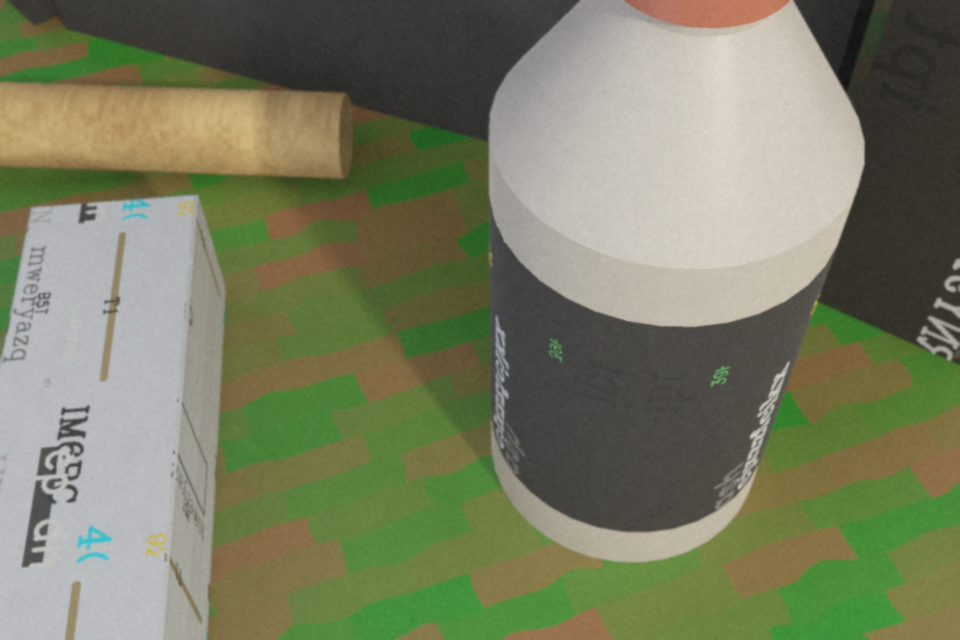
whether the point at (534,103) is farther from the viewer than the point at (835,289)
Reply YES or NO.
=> NO
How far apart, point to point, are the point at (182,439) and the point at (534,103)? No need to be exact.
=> 11 cm
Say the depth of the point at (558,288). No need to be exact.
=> 20 cm
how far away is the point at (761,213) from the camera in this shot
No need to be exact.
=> 18 cm
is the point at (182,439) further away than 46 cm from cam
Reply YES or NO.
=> NO
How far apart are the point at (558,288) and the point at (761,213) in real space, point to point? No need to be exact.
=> 4 cm
